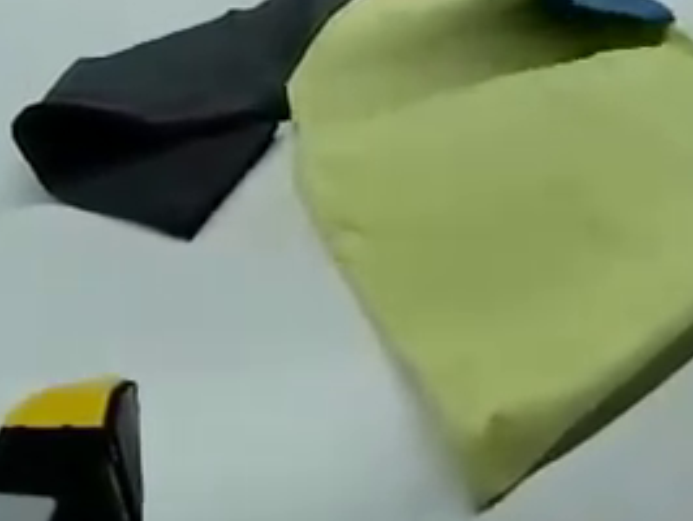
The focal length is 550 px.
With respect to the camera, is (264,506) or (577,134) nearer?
(264,506)

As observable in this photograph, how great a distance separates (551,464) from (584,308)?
6.8 cm

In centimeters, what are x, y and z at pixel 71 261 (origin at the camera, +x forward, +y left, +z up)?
(24.2, 13.3, -0.6)

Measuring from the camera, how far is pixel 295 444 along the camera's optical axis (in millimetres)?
190

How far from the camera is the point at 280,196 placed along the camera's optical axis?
26.9cm

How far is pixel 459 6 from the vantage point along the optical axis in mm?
390

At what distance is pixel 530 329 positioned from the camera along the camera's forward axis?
0.206 m

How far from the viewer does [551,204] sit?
9.91 inches

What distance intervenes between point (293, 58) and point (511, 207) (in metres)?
0.180

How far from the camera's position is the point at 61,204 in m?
0.266

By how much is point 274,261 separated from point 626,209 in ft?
0.563

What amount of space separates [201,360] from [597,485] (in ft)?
0.507

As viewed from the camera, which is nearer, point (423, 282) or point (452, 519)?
point (452, 519)

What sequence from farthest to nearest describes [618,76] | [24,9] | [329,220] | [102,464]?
[24,9] > [618,76] > [329,220] > [102,464]

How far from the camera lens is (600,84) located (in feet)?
1.052

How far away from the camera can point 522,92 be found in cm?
31.4

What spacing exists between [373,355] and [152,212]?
128 mm

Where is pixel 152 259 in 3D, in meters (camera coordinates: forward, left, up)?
(0.244, 0.090, -0.002)

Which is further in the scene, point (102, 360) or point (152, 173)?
point (152, 173)

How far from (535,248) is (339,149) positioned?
0.371 ft

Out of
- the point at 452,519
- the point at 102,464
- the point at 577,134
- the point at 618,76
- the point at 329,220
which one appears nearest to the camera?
the point at 102,464

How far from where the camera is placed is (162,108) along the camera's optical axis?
0.296 m

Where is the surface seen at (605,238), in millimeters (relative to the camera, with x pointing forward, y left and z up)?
(235, -119, 7)
